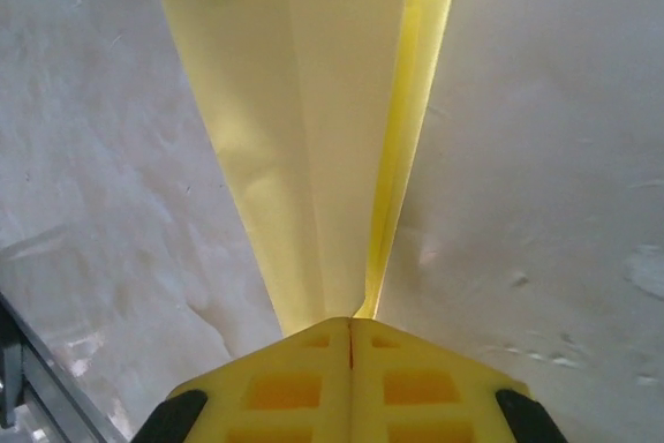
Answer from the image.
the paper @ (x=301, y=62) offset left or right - 11 millimetres left
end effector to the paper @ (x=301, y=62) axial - 37 millimetres
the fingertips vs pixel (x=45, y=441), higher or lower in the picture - higher
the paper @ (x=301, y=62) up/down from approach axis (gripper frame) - 49 millimetres up
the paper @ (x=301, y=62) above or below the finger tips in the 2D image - above
